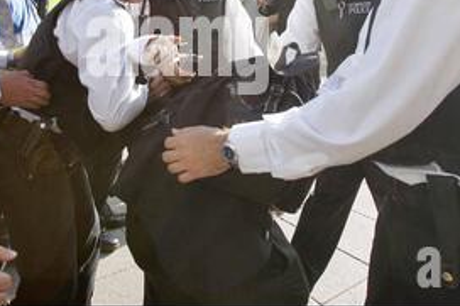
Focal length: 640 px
Operator: Say the depth of the police officer @ x=75, y=114. In metres, please. A rough figure will do. Number only.
Robot: 2.0
Operator: depth of the black trousers @ x=44, y=217
In metres, please. A rough figure will do. Number only.
Robot: 2.0
Operator: Is the separation between point x=440, y=264 and the camera under 0.75 m?
Robot: no
Operator: In terms of distance from the camera, does point x=10, y=115 exceed point x=335, y=117?
Robot: yes
Operator: Estimate the camera's range to point x=432, y=163. In metres, please. A rough figure will do. Number only.
Robot: 1.4
Operator: what is distance between the police officer @ x=75, y=114 and point x=432, y=163
In metres, please. A rough figure will do. Number only.
Robot: 1.1
